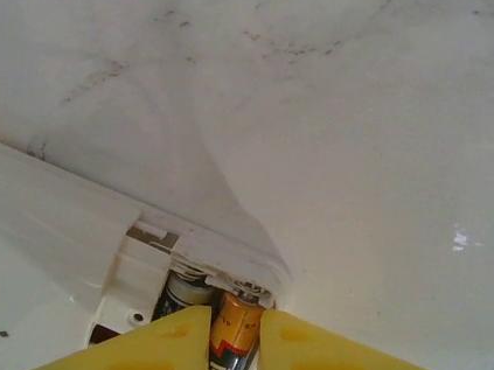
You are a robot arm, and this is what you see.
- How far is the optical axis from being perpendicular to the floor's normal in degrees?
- Approx. 68°
